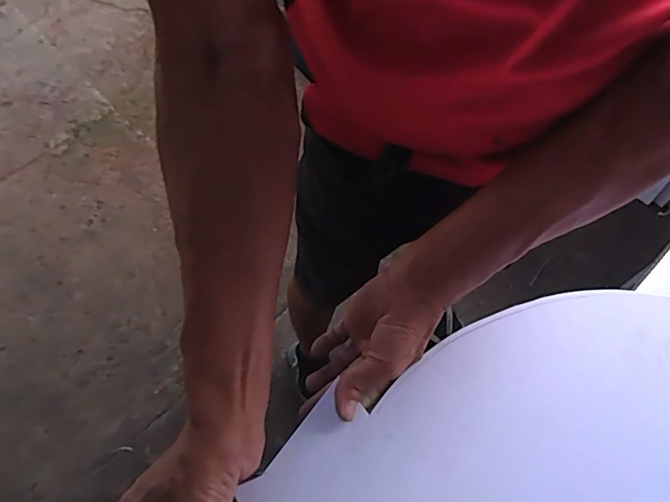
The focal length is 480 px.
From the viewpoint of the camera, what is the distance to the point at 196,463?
32.2 centimetres

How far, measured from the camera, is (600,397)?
0.40 metres

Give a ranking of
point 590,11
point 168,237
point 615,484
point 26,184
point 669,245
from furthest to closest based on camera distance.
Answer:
point 26,184 → point 168,237 → point 669,245 → point 615,484 → point 590,11

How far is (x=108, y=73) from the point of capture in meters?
1.71

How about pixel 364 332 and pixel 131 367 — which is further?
pixel 131 367

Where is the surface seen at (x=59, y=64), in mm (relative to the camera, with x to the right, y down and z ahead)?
(-912, -636, 1761)

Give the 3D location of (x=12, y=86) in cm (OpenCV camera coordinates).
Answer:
(-104.4, -54.6, 174.0)

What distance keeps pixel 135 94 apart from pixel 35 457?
3.511ft

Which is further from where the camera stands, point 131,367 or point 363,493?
point 131,367

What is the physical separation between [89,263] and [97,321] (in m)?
0.18

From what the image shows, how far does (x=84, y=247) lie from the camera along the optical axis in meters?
1.43

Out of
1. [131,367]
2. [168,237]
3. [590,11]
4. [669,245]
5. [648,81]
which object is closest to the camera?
[590,11]

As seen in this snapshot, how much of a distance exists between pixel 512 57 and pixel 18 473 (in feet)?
4.47

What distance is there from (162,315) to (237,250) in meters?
1.08

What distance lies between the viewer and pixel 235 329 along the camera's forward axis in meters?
0.33

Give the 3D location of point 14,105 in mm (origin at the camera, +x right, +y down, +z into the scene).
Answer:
(-1014, -475, 1703)

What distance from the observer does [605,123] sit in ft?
0.95

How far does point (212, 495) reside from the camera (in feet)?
1.07

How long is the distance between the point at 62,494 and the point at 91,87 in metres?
1.22

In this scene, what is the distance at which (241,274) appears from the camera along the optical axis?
0.32 m

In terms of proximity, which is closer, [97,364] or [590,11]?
[590,11]

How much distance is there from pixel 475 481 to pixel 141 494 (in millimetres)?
253

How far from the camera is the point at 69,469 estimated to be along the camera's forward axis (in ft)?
3.88
